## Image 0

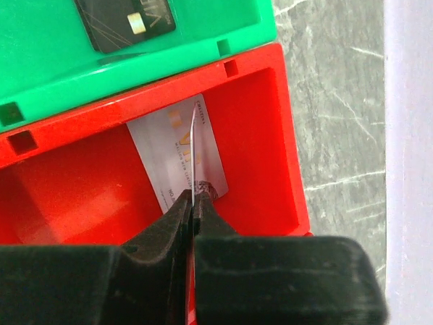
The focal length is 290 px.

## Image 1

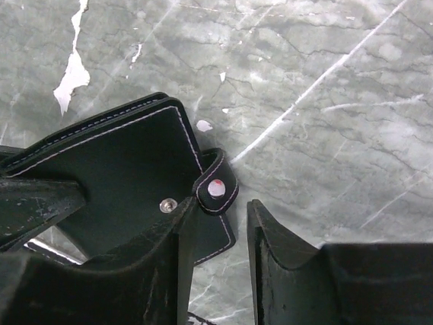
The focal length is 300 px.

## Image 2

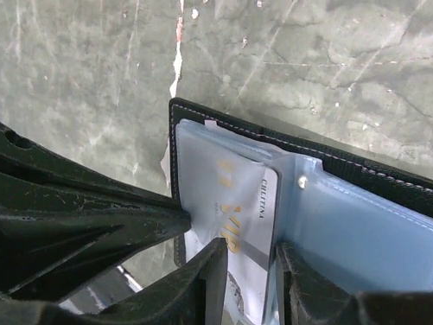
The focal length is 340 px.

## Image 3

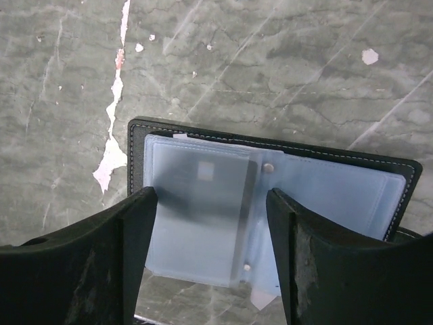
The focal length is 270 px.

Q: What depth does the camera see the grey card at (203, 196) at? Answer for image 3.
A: Depth: 15.0 centimetres.
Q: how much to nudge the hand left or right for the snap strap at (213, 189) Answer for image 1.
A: Something like 0.7 centimetres left.
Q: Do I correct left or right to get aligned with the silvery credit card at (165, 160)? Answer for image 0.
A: Going by the photo, left.
